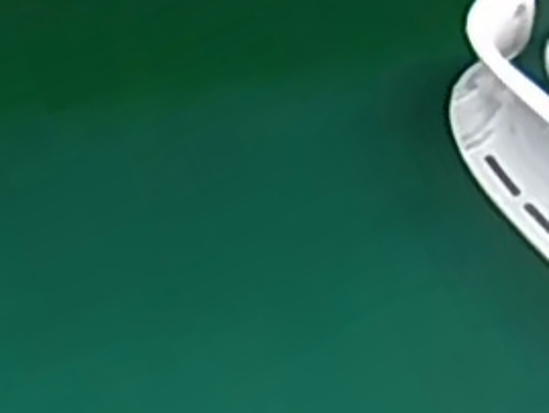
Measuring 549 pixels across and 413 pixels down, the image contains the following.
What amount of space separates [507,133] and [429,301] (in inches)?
3.42

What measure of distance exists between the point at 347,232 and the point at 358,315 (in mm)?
44

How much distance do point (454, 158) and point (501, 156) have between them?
0.020 meters

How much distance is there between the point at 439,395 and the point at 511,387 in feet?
0.081

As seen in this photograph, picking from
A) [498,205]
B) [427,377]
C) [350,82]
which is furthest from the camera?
[350,82]

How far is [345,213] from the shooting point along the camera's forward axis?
484 millimetres

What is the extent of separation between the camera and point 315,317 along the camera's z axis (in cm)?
44.4

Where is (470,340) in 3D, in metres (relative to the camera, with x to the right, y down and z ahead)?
(0.070, 0.048, 0.430)

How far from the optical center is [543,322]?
17.03 inches

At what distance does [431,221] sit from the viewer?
472 millimetres

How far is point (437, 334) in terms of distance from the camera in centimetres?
43.3

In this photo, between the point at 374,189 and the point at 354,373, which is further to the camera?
the point at 374,189

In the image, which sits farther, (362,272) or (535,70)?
(535,70)

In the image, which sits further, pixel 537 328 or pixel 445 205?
pixel 445 205

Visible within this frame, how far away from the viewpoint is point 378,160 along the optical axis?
0.511 meters

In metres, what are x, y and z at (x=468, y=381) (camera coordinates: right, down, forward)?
(0.067, 0.060, 0.416)

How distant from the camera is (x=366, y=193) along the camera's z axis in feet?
1.617

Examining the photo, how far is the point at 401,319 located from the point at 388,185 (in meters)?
0.075

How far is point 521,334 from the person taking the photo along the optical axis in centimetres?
42.9

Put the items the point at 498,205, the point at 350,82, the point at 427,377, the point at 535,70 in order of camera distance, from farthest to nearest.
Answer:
the point at 350,82 → the point at 535,70 → the point at 498,205 → the point at 427,377

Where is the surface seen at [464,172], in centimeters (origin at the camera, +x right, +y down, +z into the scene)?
(7.8, -1.4, 48.8)

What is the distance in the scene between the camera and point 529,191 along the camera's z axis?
47.0 centimetres

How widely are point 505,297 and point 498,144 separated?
0.074 metres
